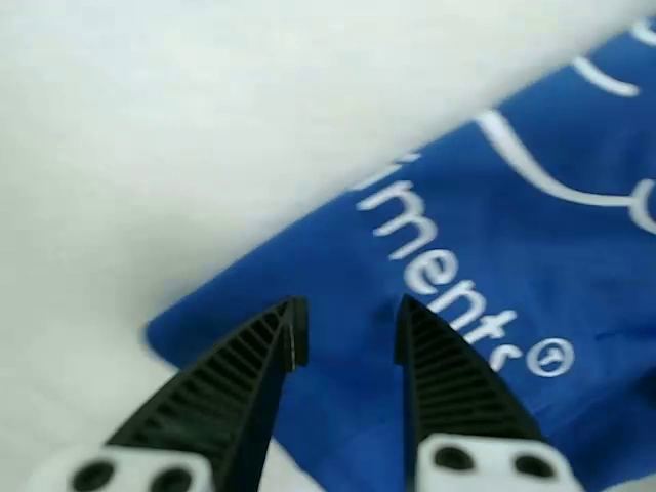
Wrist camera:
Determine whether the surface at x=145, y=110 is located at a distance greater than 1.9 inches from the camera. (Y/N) Y
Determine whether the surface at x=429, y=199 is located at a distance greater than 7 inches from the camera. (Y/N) N
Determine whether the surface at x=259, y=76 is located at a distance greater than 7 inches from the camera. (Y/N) N
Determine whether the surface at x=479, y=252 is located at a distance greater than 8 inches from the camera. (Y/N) N
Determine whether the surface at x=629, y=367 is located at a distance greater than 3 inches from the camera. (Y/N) Y
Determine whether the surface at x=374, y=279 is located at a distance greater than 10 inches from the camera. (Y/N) N
